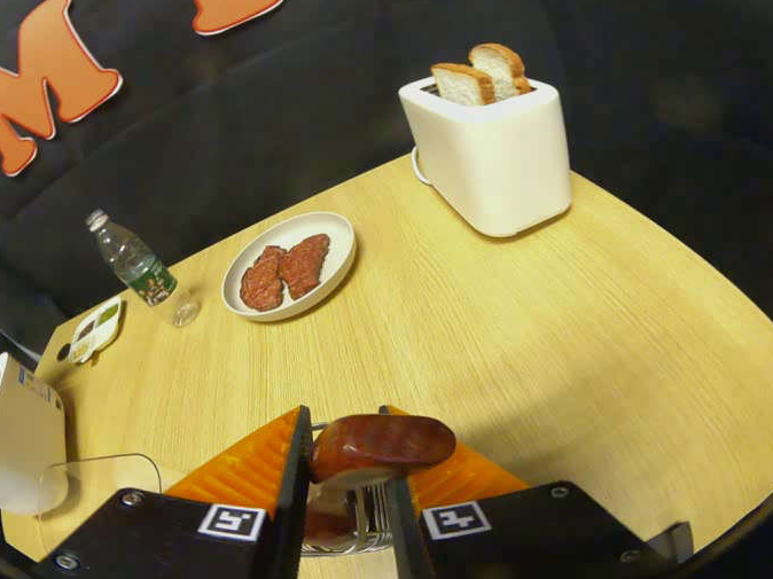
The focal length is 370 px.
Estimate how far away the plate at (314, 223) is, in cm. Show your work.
Physical size ≈ 20.5 cm
Opposite edges: (223, 301), (355, 235)
Apparent size = sqrt((355 - 223)^2 + (301 - 235)^2) = 148 px
Distance = focal length * physical size / apparent size = 370 * 20.5 / 148 = 51.2 cm
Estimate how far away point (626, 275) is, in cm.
26.3
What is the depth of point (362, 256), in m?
0.468
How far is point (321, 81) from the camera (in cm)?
57.4
